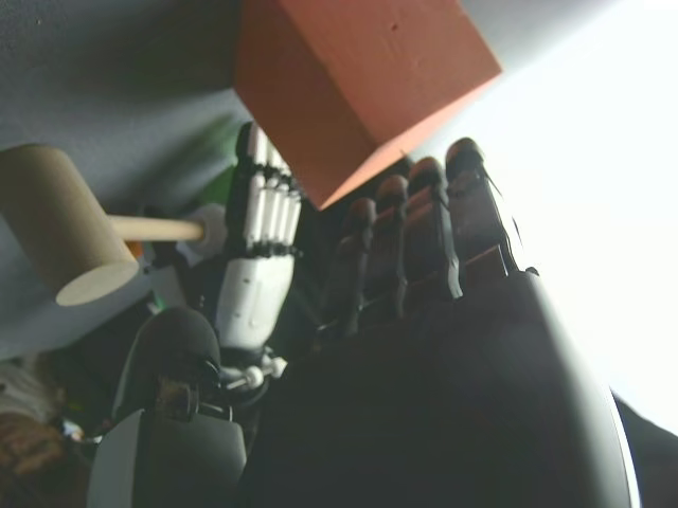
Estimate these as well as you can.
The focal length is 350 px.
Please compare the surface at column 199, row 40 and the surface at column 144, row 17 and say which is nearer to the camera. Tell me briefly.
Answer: I'd say the surface at column 144, row 17.
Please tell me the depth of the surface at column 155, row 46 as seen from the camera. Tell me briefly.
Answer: 0.166 metres.
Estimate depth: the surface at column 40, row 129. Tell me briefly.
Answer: Around 0.163 metres.
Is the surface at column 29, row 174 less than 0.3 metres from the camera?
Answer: Yes.
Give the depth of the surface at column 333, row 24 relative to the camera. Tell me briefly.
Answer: Approximately 0.165 metres.
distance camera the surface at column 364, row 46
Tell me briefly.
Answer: Approximately 0.169 metres.
